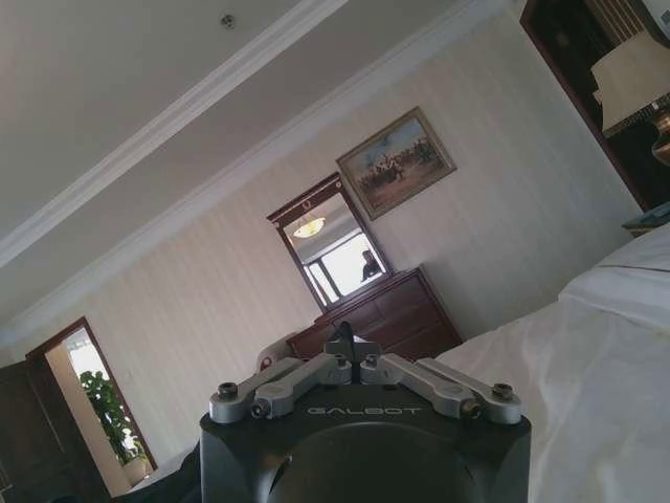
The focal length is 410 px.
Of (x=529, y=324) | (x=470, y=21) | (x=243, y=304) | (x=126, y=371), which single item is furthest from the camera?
(x=126, y=371)

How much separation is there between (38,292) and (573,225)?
4.82 meters

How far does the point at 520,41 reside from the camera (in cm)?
310.8

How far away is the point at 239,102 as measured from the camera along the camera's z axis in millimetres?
2849

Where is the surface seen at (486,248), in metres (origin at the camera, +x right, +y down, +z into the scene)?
(1.231, -0.049, 3.227)

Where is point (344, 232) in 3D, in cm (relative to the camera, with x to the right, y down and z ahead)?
(12.5, -19.5, 348.7)

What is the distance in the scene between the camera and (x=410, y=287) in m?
2.91

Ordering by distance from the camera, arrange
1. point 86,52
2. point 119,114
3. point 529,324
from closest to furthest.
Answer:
1. point 529,324
2. point 86,52
3. point 119,114

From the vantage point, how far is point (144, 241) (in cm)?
393.0

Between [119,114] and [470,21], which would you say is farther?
[470,21]

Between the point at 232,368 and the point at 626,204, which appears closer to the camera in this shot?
the point at 626,204

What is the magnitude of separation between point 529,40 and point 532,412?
3.25 metres

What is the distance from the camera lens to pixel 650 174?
2.79 meters

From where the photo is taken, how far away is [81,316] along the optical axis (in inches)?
166.97

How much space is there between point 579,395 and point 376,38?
297.0 centimetres

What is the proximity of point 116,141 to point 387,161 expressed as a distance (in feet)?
6.62

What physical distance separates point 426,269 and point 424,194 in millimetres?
614

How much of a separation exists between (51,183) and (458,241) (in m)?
2.99

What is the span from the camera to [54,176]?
272.7cm

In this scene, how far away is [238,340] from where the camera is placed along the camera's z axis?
149.39 inches

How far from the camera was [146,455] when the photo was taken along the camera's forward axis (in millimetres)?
4131

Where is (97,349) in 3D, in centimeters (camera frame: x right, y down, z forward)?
(-238.8, 97.0, 418.7)

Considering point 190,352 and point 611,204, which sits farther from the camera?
point 190,352
